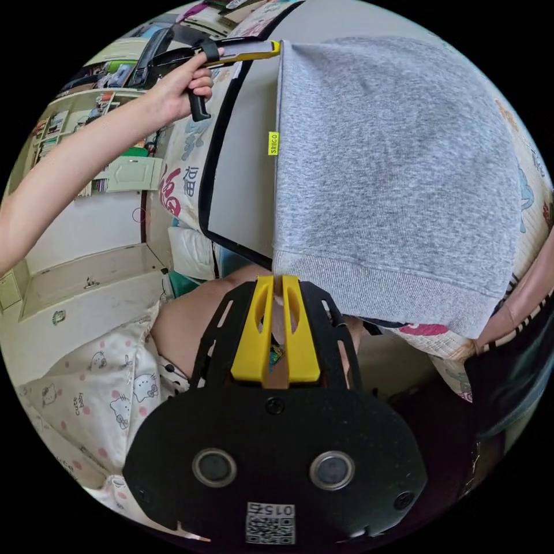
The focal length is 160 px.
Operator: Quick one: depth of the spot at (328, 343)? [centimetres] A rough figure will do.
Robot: 7 centimetres
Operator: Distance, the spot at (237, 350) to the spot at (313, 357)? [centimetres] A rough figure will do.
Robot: 3 centimetres
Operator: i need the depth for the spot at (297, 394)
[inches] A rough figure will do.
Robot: 2 inches
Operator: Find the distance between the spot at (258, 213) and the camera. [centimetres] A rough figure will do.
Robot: 27 centimetres
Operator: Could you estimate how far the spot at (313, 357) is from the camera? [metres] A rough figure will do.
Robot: 0.07 metres
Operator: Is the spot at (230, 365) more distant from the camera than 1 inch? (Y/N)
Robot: Y
